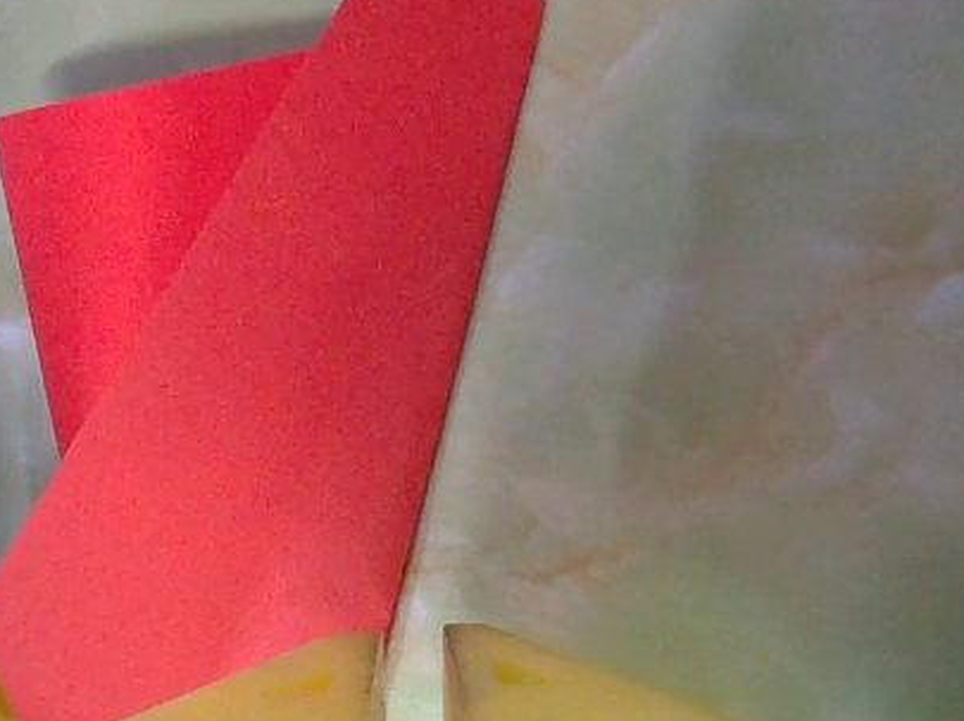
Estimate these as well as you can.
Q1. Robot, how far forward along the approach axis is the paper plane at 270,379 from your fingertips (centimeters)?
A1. Roughly 1.9 cm.

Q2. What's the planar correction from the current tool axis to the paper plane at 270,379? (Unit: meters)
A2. Move the gripper 0.015 m left and 0.023 m up.

